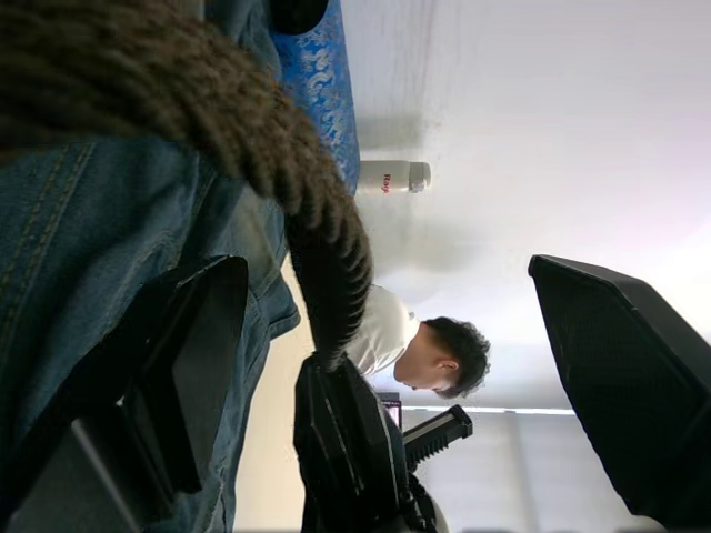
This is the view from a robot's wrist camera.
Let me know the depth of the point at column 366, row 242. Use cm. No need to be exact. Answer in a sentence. Seen from the camera, the point at column 366, row 242 lies at a depth of 8 centimetres.
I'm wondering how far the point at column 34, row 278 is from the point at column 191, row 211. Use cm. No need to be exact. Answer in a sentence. A string stretched from the point at column 191, row 211 to the point at column 34, row 278 would measure 10 centimetres.
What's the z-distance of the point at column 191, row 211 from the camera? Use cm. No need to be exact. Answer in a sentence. In camera coordinates, the point at column 191, row 211 has a depth of 22 centimetres.
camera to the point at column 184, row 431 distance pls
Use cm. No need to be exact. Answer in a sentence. The camera is separated from the point at column 184, row 431 by 6 centimetres.
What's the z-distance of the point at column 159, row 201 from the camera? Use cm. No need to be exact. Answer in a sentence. Relative to the camera, the point at column 159, row 201 sits at a depth of 19 centimetres.
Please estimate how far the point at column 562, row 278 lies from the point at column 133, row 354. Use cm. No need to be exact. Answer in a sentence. Going straight from the point at column 562, row 278 to the point at column 133, row 354 covers 8 centimetres.
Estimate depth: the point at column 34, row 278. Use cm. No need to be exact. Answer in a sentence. The point at column 34, row 278 has a depth from the camera of 13 centimetres.
